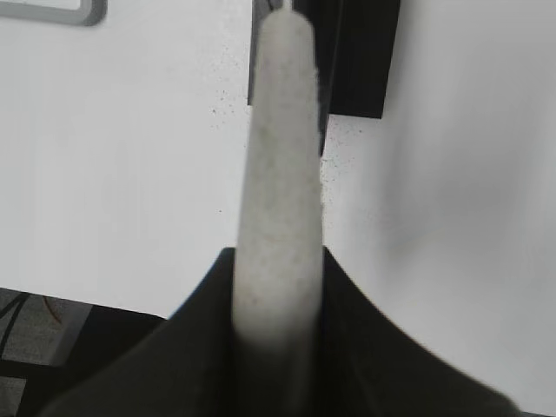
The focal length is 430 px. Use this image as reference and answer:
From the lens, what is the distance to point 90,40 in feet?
0.85

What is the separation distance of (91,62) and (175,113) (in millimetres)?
59

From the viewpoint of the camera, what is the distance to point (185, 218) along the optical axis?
28.9 centimetres

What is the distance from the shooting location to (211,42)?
0.25 m

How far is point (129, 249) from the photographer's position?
0.994 ft

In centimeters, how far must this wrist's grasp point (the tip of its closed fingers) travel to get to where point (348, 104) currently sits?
15.2

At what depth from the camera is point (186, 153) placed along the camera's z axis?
10.81 inches

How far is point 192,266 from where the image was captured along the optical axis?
300 mm

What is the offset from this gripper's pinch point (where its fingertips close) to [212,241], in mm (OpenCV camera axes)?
(-45, 9, 171)

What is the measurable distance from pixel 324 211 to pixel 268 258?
7.44 inches

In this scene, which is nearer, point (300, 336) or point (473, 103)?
point (300, 336)

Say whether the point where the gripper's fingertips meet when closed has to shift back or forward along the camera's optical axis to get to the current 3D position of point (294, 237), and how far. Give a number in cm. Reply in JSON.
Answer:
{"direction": "back", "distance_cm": 3.4}

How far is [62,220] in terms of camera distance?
0.994 feet

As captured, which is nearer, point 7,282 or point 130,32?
point 130,32

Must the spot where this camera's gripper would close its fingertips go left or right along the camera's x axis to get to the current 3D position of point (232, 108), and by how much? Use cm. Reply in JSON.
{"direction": "left", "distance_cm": 2.8}

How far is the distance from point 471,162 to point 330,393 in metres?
0.21

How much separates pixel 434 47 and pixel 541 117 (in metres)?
0.07

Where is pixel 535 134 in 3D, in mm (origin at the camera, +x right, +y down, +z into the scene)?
(143, -33, 240)

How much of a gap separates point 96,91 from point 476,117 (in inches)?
9.00

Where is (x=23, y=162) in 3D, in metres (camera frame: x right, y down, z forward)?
(-0.175, -0.021, 0.293)

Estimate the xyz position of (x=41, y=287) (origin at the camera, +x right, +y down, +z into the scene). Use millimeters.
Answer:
(-180, 72, 324)

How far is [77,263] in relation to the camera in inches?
12.31

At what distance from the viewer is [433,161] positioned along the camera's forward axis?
25.4 centimetres

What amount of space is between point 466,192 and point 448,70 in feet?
0.24

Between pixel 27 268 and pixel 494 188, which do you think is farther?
pixel 27 268

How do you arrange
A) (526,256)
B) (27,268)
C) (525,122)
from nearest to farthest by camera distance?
(525,122), (526,256), (27,268)

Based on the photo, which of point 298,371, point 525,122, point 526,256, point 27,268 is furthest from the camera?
point 27,268
